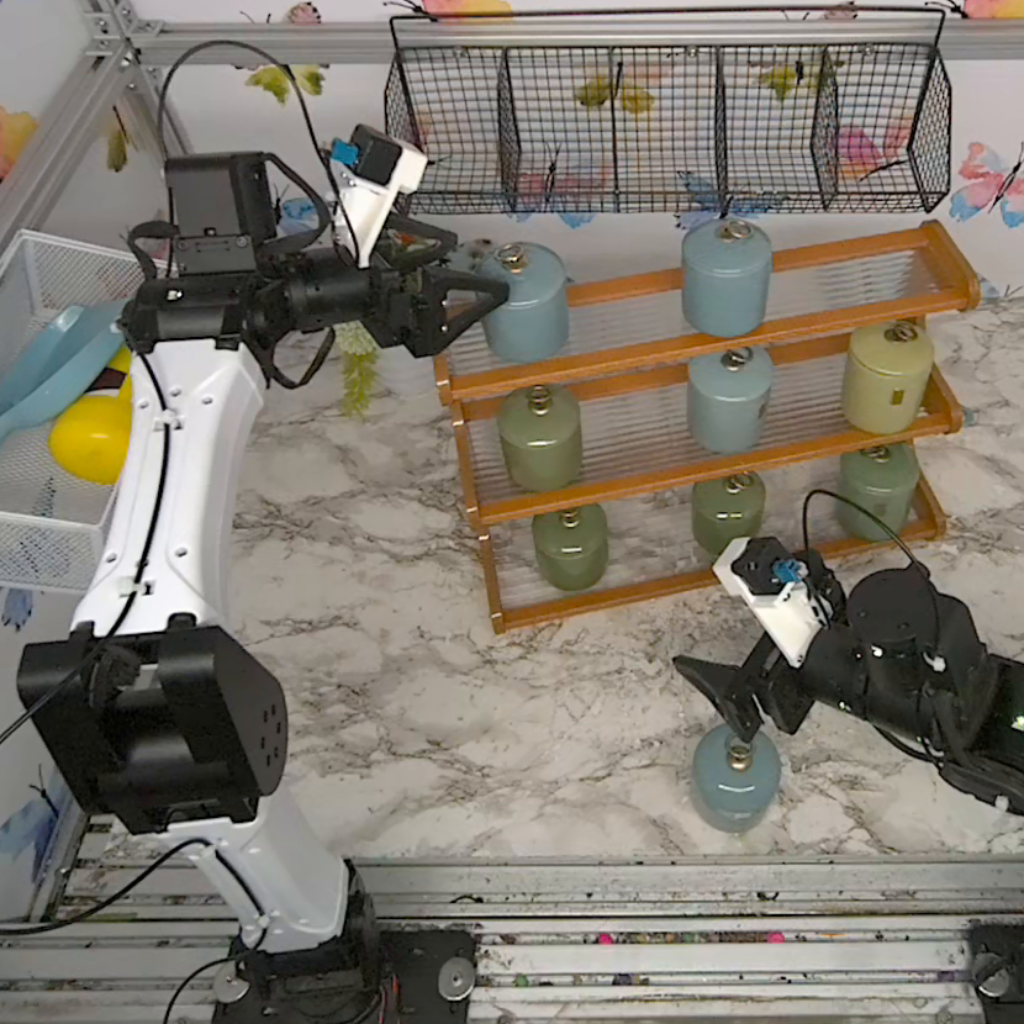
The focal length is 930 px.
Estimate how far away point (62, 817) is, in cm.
88.3
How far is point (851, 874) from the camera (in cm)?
82.4
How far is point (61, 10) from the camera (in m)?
0.90
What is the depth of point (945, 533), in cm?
101.2
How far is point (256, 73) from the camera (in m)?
1.00
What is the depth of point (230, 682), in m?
0.46
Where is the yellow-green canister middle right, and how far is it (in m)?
(886, 376), 0.871 m
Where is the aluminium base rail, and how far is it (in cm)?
(756, 953), 77.7 cm
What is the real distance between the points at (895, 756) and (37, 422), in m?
0.78
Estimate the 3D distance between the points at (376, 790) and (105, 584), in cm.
47.5
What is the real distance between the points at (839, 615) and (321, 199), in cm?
48.1
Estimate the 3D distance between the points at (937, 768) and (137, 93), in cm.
98.8
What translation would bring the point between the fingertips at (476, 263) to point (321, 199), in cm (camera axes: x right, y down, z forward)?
-9.0, -3.0, -9.9
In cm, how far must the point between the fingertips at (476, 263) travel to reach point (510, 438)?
17.2
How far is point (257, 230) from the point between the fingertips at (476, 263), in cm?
17.4
